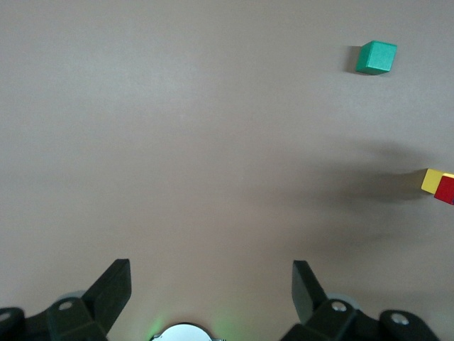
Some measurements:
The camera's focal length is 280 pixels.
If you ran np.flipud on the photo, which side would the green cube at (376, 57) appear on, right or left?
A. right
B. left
A. right

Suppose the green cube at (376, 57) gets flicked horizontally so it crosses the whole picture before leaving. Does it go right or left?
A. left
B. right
A. left

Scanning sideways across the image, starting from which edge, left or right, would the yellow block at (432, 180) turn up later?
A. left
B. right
A. left

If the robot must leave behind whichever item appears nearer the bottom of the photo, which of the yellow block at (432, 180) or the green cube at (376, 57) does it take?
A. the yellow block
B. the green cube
B. the green cube

